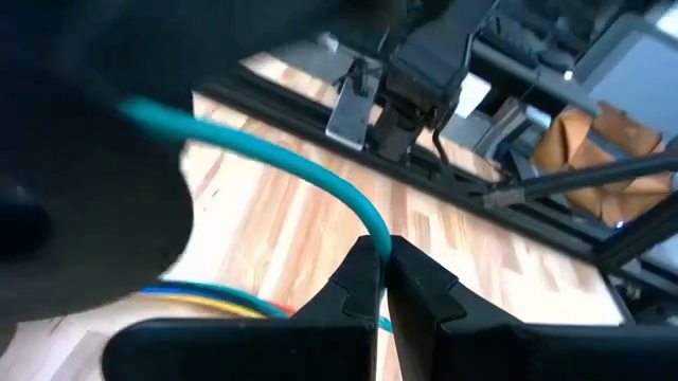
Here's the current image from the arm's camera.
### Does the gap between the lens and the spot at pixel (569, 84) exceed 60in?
no

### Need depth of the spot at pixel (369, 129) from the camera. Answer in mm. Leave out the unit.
459

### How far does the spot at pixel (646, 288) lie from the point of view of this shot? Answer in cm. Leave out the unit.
51.4

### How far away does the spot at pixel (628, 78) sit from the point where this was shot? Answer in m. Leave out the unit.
2.442

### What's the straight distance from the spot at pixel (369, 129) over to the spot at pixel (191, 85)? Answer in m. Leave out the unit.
0.397

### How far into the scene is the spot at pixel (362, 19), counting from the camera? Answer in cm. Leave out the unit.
8.9

